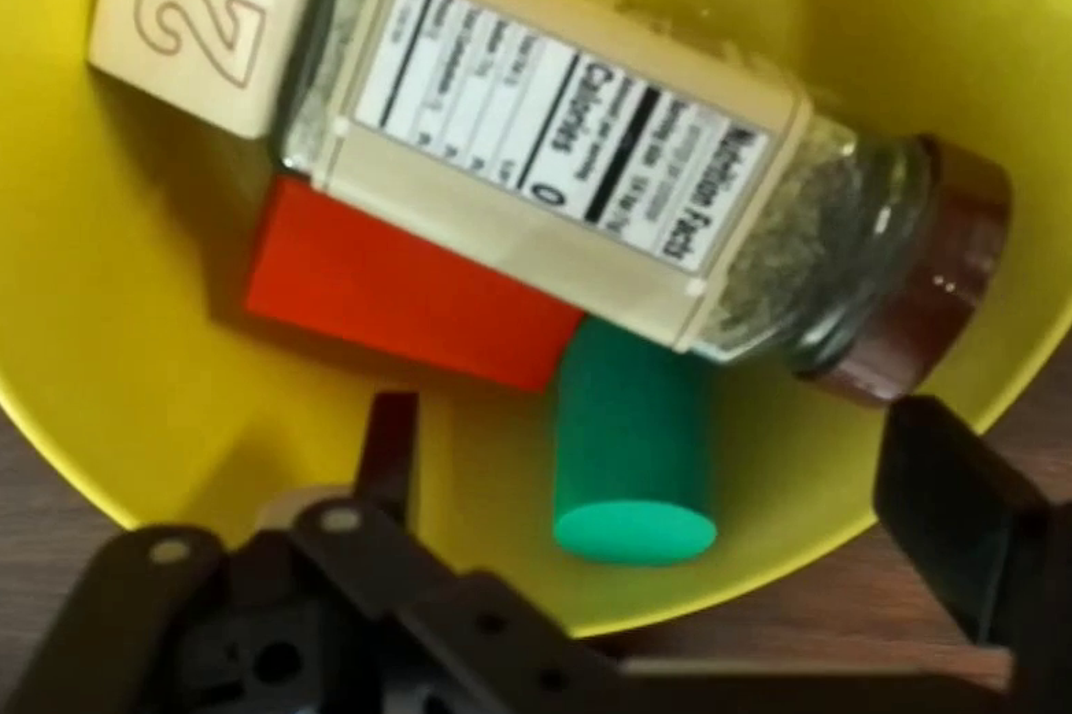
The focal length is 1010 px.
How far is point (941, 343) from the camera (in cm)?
15.4
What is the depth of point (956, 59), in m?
0.176
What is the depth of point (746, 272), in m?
0.153
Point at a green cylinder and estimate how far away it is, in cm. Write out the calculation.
Location: (631, 439)
Opposite edges: (554, 441), (712, 441)
Size in the image = 712 - 554 = 158 px
Real size ≈ 2.9 cm
Depth = focal length * real size / size in the image = 1010 * 2.9 / 158 = 18.5 cm
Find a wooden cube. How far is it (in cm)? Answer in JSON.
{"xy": [185, 14], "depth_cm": 15.3}
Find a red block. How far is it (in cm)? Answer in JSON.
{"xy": [405, 287], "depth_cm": 18.6}
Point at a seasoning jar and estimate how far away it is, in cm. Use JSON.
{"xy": [535, 128], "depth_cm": 15.0}
